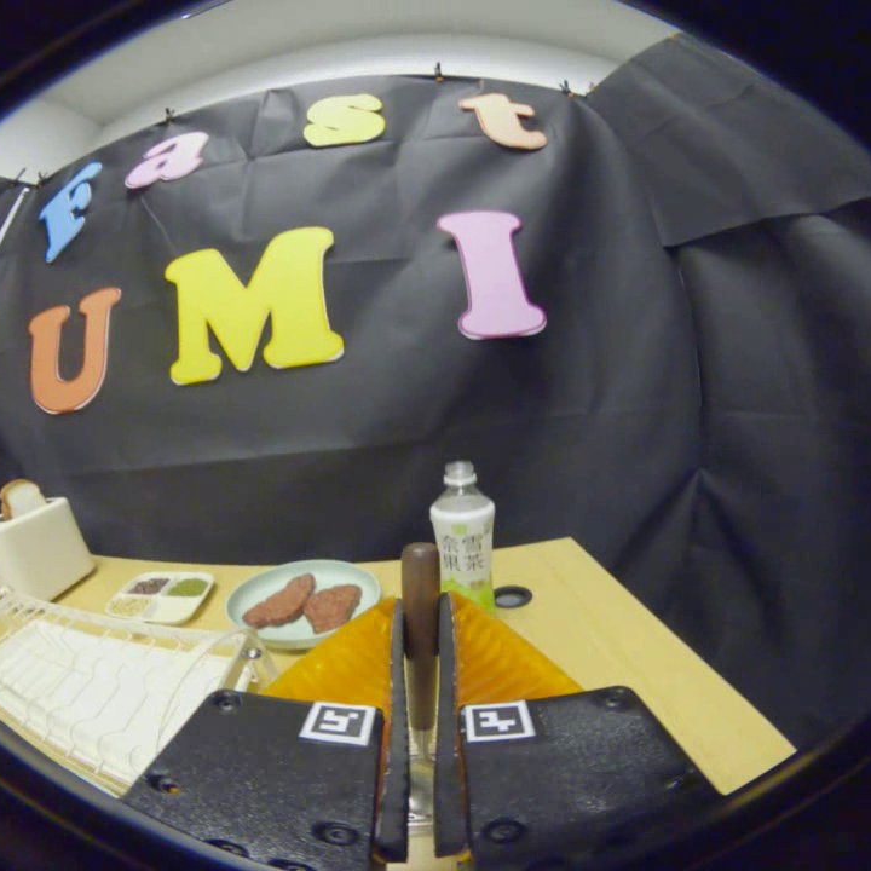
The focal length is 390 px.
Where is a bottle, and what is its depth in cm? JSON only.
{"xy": [462, 534], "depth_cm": 32.8}
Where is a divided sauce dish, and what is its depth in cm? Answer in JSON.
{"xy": [160, 595], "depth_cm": 46.7}
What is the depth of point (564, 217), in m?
0.591
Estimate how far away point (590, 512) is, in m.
0.686
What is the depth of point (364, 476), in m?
0.673
